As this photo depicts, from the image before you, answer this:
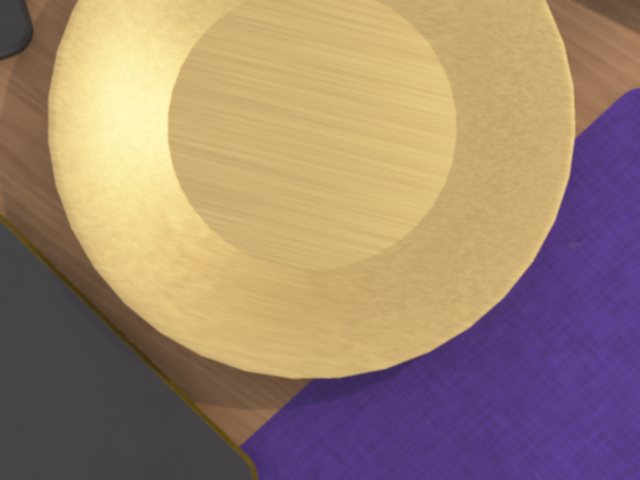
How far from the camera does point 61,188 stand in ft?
1.756

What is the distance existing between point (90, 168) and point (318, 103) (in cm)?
9.4

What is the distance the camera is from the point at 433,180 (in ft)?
1.826

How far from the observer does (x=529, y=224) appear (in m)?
0.536

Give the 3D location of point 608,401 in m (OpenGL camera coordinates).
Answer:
(0.112, -0.063, -0.549)

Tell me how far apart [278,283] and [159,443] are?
0.076 metres

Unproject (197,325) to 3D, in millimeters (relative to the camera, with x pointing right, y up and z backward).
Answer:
(-46, -32, -532)

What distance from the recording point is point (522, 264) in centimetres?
53.1

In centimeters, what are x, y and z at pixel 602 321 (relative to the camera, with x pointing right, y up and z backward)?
(11.1, -3.2, -55.3)

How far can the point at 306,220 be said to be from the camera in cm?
55.5

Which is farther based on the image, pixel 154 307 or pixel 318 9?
pixel 318 9

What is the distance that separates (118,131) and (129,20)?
0.144 feet

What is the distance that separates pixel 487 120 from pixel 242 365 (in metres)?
0.137

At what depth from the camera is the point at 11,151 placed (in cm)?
56.3

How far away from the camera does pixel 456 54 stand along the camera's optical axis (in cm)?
56.1

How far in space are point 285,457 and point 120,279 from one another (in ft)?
0.309

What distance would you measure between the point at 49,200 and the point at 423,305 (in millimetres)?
154

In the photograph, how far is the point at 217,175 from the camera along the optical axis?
1.827 ft

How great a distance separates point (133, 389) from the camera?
542 mm
